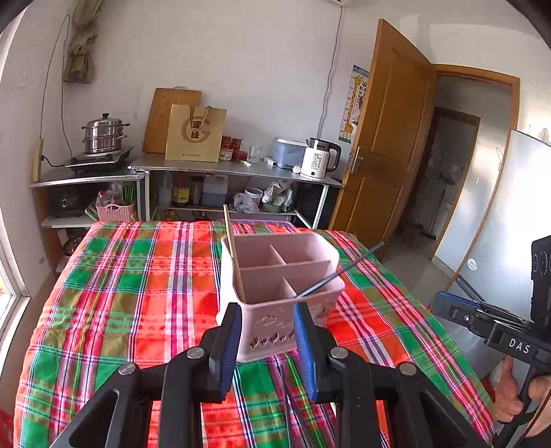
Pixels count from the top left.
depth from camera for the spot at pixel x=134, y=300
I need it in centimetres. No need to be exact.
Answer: Around 31 centimetres.
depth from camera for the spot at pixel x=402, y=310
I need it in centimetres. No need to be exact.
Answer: Around 42 centimetres.
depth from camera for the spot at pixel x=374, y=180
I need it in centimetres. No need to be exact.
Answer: Around 149 centimetres.
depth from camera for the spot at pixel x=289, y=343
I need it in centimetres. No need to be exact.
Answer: Around 30 centimetres.
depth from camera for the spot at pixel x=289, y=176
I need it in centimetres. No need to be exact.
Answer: Around 129 centimetres.
